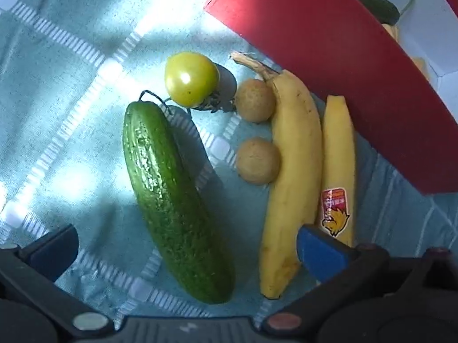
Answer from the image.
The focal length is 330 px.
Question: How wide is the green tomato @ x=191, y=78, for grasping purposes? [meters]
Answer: 0.033 m.

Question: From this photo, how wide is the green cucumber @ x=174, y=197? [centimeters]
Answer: 3.3 cm.

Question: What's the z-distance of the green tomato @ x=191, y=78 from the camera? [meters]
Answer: 0.191 m.

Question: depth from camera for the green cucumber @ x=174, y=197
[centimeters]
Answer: 17.1 cm.

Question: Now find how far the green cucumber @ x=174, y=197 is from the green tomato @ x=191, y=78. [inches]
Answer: 2.7 in.

